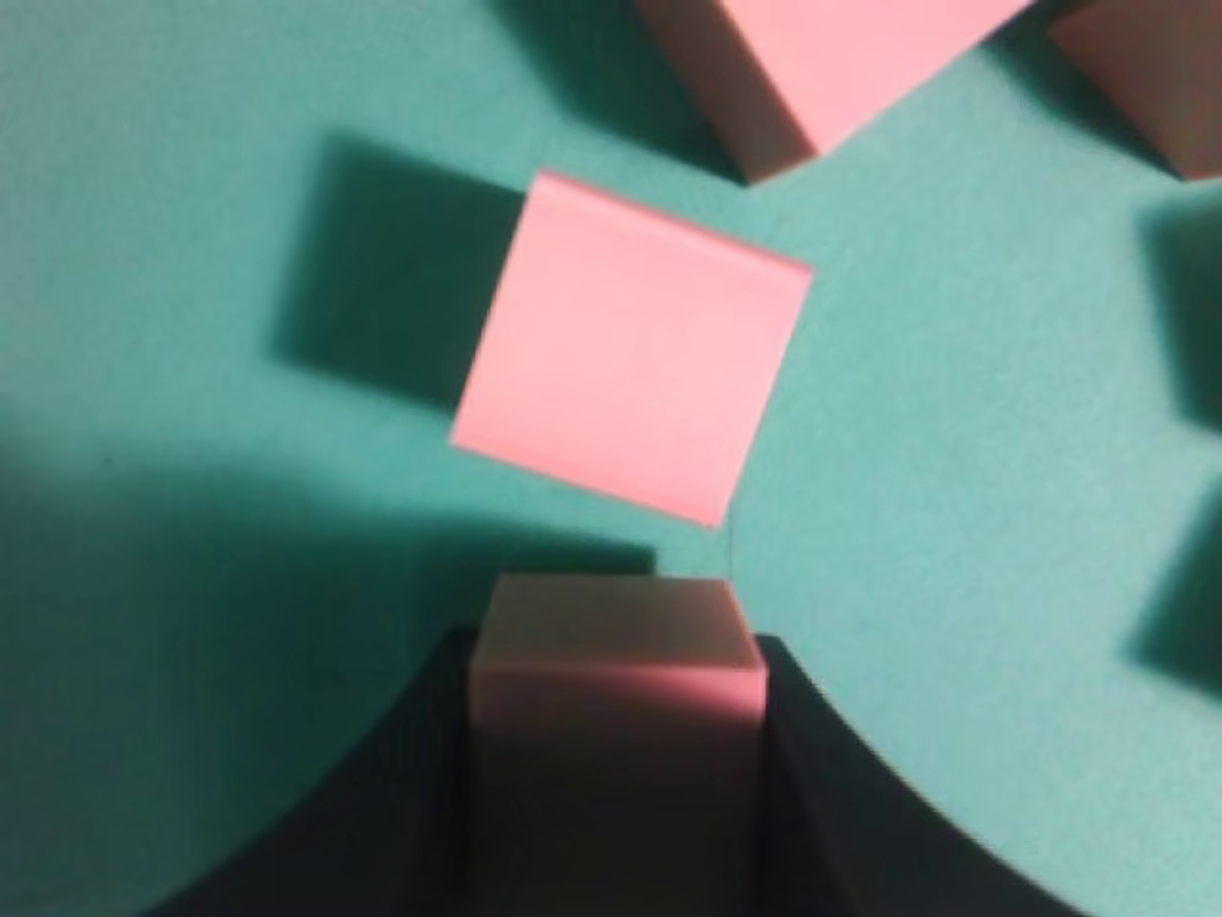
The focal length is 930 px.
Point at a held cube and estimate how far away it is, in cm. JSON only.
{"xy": [615, 621], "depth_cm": 10.4}
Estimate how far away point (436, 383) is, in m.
0.127
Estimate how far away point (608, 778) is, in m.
0.094
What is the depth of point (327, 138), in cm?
12.3
